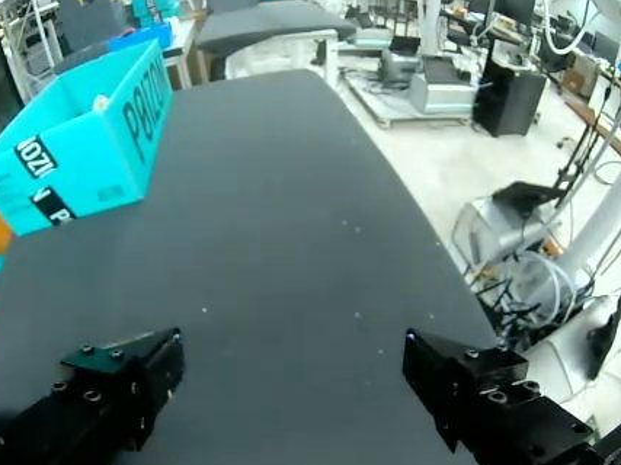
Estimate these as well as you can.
What is the depth value of the point at 133,42? Give it in centimeters. 107.8 centimetres
What is the depth value of the point at 229,103? Give it in centimeters. 59.2 centimetres
What is the depth value of the point at 205,51? Give it in centimeters. 109.5 centimetres
What is the depth value of the point at 44,175? Give it in centimeters. 30.6 centimetres
What is the depth value of the point at 412,93? Give it in centimeters. 188.3 centimetres
What is the depth value of the point at 202,288? Give it in centimeters. 31.5 centimetres
Estimate how far from the lens the point at 269,359 is. Give it in centimeters. 26.7 centimetres
